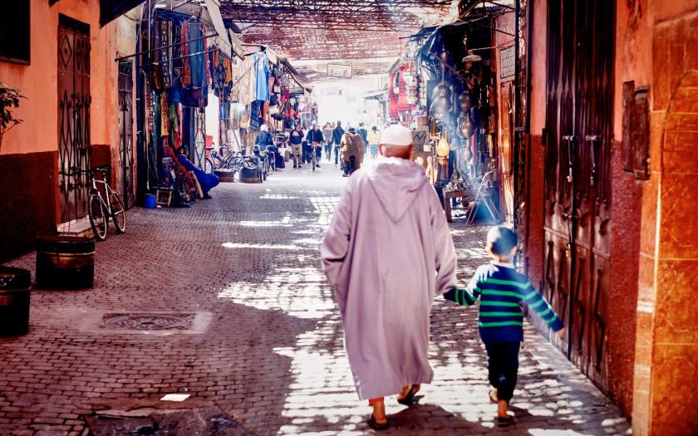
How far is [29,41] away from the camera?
12296mm

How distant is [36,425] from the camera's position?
5.48m

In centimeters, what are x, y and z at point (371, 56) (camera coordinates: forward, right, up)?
(3685, 90, 639)

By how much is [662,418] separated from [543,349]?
8.71 ft

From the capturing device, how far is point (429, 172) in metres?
23.7

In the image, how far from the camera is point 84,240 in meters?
9.94

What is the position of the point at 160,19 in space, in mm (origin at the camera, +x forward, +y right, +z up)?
(20059, -4039, 4262)

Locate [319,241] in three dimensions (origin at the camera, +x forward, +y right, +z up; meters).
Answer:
(14.73, -0.47, -0.37)

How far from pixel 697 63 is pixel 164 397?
3848 mm

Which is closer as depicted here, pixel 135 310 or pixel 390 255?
pixel 390 255

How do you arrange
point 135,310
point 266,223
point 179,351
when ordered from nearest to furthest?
point 179,351 < point 135,310 < point 266,223

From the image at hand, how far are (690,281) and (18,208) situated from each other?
933cm

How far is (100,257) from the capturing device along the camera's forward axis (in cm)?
1241

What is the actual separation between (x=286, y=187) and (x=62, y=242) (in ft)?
57.4

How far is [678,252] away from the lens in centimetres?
487

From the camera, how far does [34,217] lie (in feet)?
41.5

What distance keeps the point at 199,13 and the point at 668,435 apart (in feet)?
55.8

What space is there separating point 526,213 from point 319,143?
1253 inches

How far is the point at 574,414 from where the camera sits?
18.9 ft

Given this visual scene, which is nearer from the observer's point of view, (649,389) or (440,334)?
(649,389)

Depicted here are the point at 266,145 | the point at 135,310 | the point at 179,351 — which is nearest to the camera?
the point at 179,351

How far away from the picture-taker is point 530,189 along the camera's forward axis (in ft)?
27.6

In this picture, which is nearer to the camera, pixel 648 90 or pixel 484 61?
pixel 648 90
